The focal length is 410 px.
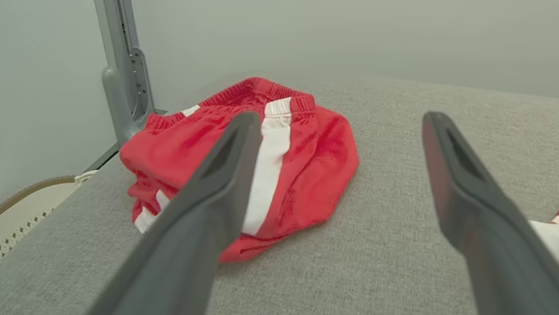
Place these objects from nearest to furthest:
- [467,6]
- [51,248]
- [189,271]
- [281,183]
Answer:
[189,271]
[281,183]
[51,248]
[467,6]

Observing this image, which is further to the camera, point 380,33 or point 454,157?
point 380,33

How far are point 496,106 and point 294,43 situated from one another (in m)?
0.484

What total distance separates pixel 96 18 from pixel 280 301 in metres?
0.704

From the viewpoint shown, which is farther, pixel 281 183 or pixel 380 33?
pixel 380 33

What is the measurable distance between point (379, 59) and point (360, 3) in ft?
0.390

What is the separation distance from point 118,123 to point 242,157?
0.862m

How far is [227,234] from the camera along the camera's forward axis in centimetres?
8.8

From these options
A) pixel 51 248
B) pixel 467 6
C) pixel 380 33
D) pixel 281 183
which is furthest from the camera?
pixel 380 33

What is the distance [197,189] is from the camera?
84 millimetres

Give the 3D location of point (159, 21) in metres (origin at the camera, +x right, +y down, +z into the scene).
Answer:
(-0.263, -0.299, 0.894)

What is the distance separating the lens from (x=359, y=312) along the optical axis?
0.245m

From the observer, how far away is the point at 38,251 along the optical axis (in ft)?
1.029

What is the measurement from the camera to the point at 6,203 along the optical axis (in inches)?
25.74

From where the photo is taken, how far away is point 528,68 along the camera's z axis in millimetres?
704

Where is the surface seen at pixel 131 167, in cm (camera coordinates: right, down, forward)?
(-10.6, 0.6, 31.0)

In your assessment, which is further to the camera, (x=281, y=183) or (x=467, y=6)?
(x=467, y=6)

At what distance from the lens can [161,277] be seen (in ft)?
0.228

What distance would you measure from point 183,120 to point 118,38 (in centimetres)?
60.6

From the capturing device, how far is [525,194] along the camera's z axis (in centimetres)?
30.3

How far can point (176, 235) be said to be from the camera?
0.075 meters

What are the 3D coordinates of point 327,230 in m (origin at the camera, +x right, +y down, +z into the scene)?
(0.034, 0.051, 0.292)

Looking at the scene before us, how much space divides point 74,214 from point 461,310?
288 millimetres
